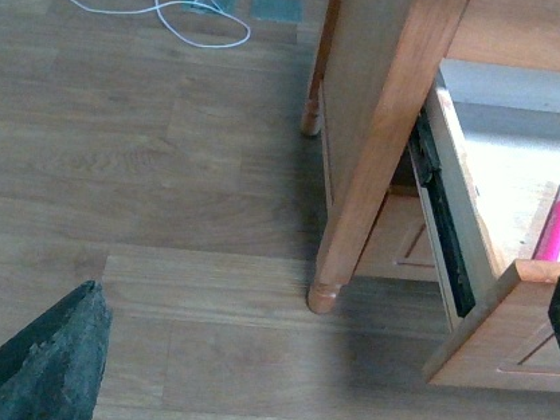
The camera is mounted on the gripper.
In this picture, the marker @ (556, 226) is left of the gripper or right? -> Right.
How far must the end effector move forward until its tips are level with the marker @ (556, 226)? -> 29.6 cm.
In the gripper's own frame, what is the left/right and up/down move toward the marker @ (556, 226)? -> 23.0 cm to the right / 17.8 cm down.
